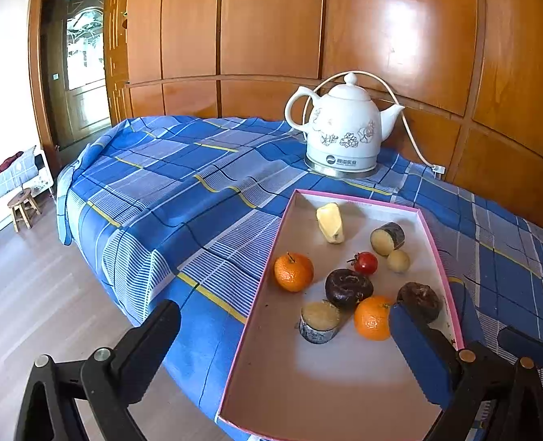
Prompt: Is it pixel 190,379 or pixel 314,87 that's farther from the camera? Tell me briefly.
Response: The farther one is pixel 314,87.

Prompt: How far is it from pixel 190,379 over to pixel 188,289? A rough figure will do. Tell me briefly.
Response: About 9 centimeters, straight-line.

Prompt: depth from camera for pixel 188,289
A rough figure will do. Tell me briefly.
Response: Its depth is about 24 centimeters.

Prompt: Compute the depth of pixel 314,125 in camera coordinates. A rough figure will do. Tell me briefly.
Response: It's roughly 44 centimeters from the lens.

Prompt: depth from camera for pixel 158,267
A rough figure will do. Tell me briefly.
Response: Approximately 25 centimeters.

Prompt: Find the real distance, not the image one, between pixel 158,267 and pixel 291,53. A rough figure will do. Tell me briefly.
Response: Best guess: 63 centimeters.

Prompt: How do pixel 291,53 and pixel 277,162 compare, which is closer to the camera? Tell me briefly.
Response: Pixel 277,162 is closest.

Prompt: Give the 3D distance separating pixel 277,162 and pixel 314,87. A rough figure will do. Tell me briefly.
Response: Straight line: 29 centimeters.

